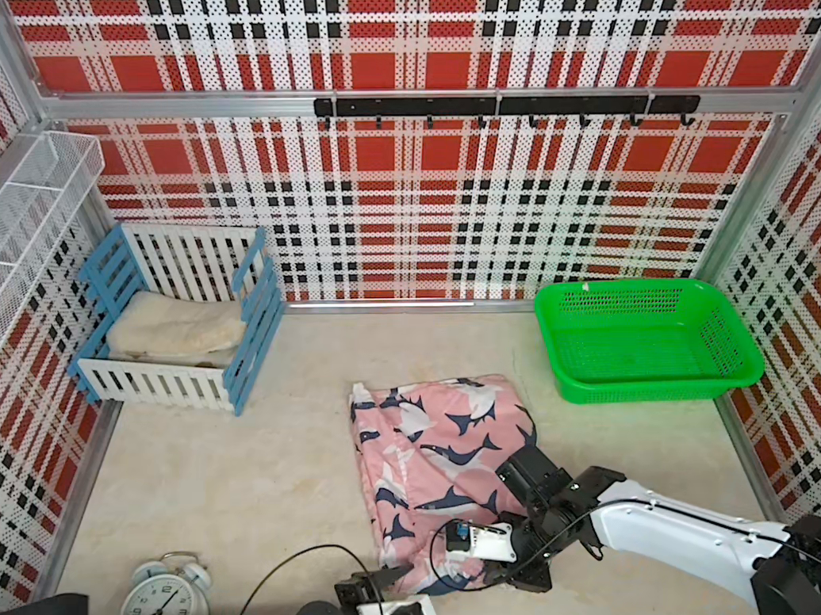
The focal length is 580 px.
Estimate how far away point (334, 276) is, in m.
1.254
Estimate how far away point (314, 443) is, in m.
1.028
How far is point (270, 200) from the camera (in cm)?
109.6
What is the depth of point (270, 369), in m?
1.148
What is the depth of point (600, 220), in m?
1.139
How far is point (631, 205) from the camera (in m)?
1.099
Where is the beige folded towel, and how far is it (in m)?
(148, 324), 1.140 m
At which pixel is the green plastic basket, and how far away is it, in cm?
(638, 341), 119.5 cm
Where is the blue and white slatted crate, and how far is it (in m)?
(178, 311), 1.175 m
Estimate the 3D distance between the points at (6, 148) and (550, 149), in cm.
86.2
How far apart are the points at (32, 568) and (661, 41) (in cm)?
125.5
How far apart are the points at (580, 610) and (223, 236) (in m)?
0.881
